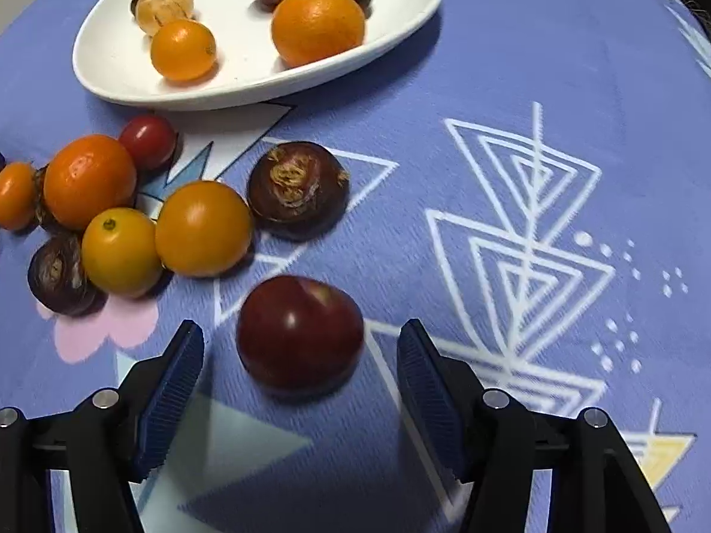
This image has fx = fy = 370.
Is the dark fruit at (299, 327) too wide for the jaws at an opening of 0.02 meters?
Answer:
Yes.
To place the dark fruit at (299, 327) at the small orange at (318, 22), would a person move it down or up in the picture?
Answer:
Up.
